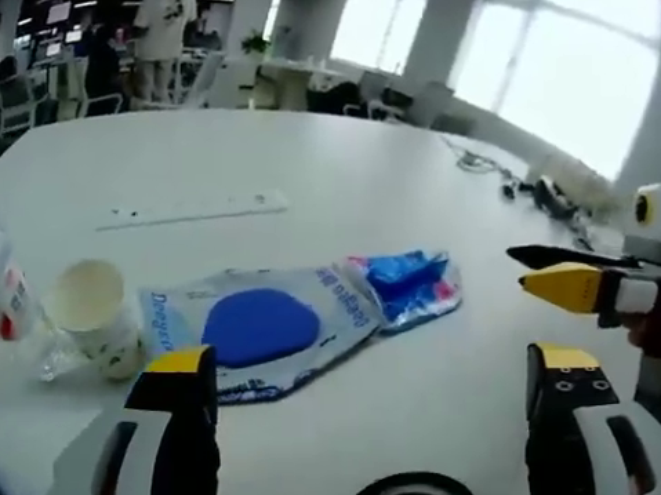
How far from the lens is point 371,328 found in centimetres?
26.7

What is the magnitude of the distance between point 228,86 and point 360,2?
7.710 ft

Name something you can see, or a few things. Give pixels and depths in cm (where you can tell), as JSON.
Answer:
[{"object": "white power strip", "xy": [189, 210], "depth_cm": 38.2}, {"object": "white tabletop", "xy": [348, 182], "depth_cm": 56.4}, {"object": "paper cup", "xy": [93, 313]}, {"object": "blue-and-pink packet", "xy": [410, 283], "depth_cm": 33.3}]

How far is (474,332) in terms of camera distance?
310 mm

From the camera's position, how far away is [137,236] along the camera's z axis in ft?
1.035

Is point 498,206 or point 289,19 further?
point 289,19

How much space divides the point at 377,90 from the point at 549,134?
63.47 inches

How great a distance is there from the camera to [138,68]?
1.705 metres

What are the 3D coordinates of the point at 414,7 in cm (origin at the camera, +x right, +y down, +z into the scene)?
(85.9, -265.1, 234.0)

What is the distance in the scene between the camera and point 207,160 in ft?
1.684

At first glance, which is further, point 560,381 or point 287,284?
point 287,284

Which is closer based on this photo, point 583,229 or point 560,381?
point 560,381

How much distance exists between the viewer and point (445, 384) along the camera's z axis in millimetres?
250

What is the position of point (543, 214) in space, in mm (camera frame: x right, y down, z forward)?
(656, -93, 733)

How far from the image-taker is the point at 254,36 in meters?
2.752

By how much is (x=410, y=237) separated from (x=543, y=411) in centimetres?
40.1

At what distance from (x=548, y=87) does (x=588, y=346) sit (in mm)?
2184

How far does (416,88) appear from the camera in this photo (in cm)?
262.4
